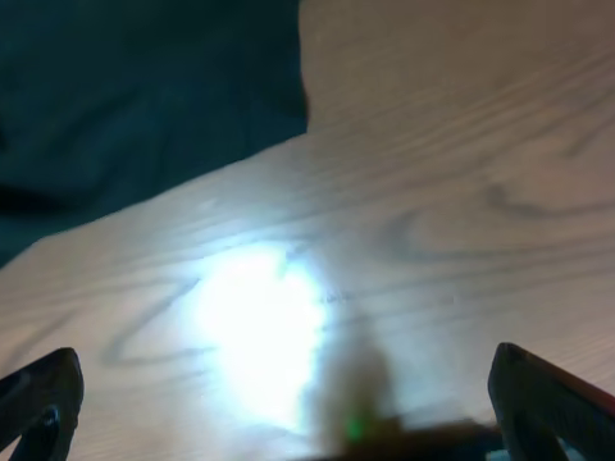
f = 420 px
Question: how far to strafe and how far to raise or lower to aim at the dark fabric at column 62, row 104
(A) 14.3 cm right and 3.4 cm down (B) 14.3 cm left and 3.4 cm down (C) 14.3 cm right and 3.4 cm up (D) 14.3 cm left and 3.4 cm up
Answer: (D)

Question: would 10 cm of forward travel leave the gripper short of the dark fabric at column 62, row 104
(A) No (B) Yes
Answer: (B)

